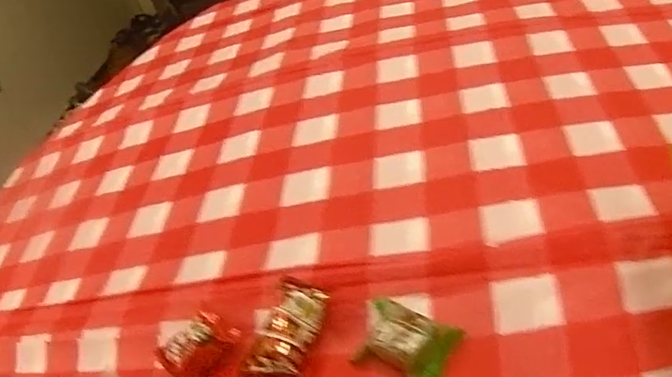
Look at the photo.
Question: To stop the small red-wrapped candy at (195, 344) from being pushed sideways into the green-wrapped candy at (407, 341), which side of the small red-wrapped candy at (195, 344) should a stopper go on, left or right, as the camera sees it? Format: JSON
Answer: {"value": "right"}

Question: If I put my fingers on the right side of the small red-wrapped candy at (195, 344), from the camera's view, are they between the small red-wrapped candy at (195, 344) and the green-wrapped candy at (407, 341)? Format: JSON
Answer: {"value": "yes"}

